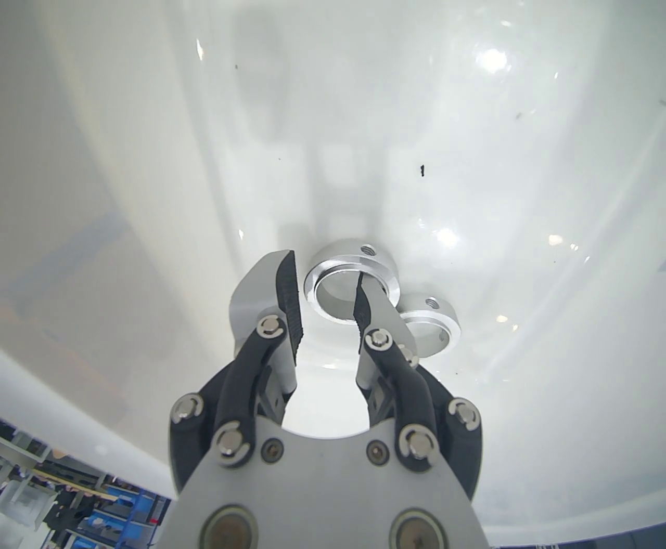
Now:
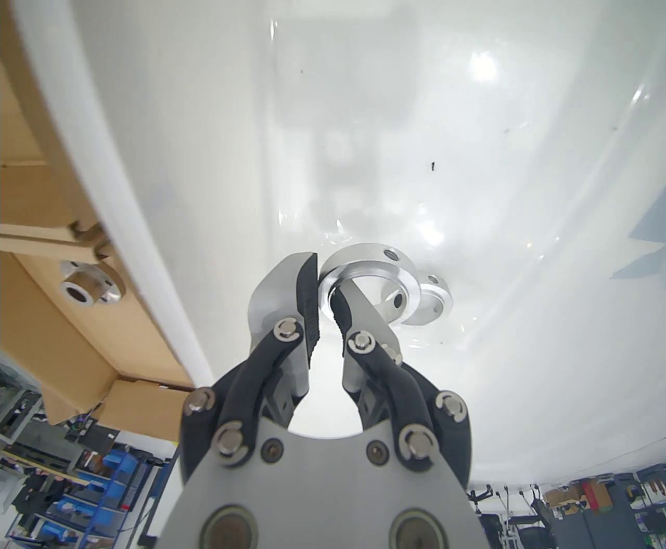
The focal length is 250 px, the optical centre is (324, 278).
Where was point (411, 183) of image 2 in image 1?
[397, 194]
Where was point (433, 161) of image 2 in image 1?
[422, 165]
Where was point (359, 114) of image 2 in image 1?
[317, 112]
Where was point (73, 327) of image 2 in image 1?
hidden
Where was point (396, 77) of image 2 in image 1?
[359, 58]
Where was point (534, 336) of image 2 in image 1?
[568, 361]
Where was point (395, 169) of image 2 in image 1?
[374, 178]
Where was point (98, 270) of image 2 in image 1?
hidden
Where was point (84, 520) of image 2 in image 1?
[114, 534]
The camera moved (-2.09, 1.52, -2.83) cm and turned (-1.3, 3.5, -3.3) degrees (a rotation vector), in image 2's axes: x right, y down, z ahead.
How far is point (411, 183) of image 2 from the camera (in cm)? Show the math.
Match in image 1: (397, 194)
Lens distortion: small
With the camera's turn undone = (397, 194) rotated by (1.3, -3.5, 3.3) degrees = (386, 193)
Disparity in x = 386 - 411 = -25 px
Pixels from centre = 386 - 324 = 62 px
Depth = (focal length * move right - pixels from centre * move ahead) / disparity = (250 * (-2.09) - 62 * (-2.83)) / (-25) = (-522.5 - (-175.46)) / (-25) = -347.04 / (-25) = 13.9 cm
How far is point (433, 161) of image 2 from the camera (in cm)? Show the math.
Match in image 1: (422, 165)
Lens distortion: small
With the camera's turn undone = (422, 165) rotated by (1.3, -3.5, 3.3) degrees = (412, 166)
Disparity in x = 412 - 433 = -21 px
Pixels from centre = 412 - 324 = 88 px
Depth = (focal length * move right - pixels from centre * move ahead) / disparity = (250 * (-2.09) - 88 * (-2.83)) / (-21) = (-522.5 - (-249.04)) / (-21) = -273.46 / (-21) = 13.0 cm
